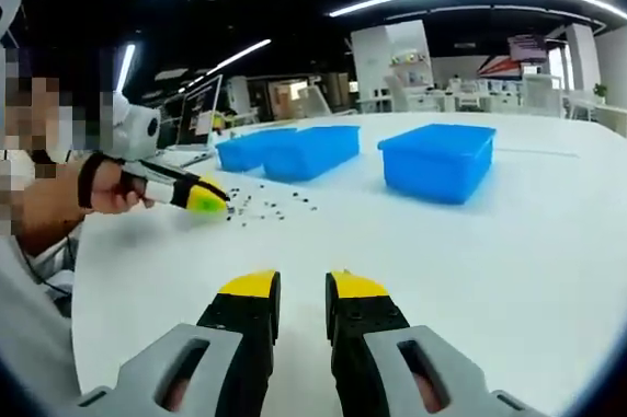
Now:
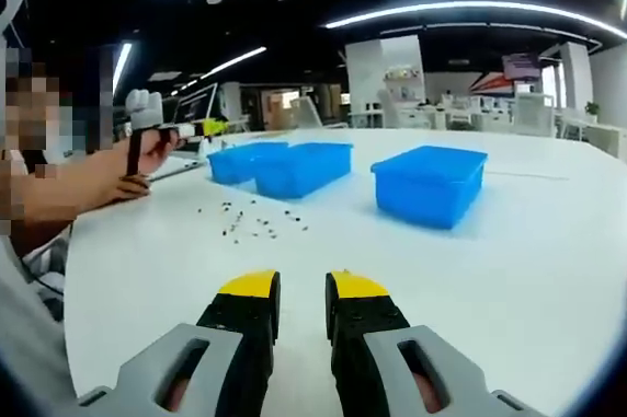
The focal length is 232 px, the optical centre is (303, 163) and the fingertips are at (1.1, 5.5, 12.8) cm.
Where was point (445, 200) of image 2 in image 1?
[455, 177]
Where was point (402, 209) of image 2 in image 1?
[412, 186]
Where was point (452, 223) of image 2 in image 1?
[462, 199]
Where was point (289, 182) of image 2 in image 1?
[298, 166]
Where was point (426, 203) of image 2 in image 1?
[435, 178]
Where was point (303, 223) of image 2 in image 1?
[311, 204]
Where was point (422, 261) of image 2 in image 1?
[432, 237]
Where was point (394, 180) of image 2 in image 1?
[402, 157]
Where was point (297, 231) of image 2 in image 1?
[306, 211]
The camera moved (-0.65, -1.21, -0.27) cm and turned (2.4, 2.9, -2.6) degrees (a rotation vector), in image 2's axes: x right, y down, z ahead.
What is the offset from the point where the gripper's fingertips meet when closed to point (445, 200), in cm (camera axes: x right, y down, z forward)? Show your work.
Match in image 1: (455, 177)
Lens distortion: too large to triangulate
Depth by eye ≈ 20.2 cm
Right of the camera ≈ 14.5 cm
Down from the camera ≈ 3.8 cm
Offset = (right, down, depth) − fingertips = (14.5, 3.8, 20.2) − (1.1, 5.5, 12.8) = (13.4, -1.7, 7.4) cm
Between the fingers? no
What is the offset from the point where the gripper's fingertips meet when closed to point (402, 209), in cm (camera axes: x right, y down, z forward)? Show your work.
Match in image 1: (412, 186)
Lens distortion: small
With the camera's turn undone = (412, 186) rotated by (-2.4, -2.9, 2.6) degrees = (397, 200)
Shift in y = 200 − 209 = -9 px, too small to triangulate
Depth by eye ≈ 24.8 cm
Right of the camera ≈ 11.6 cm
Down from the camera ≈ 5.4 cm
Offset = (right, down, depth) − fingertips = (11.6, 5.4, 24.8) − (1.1, 5.5, 12.8) = (10.5, -0.1, 12.0) cm
Between the fingers? no
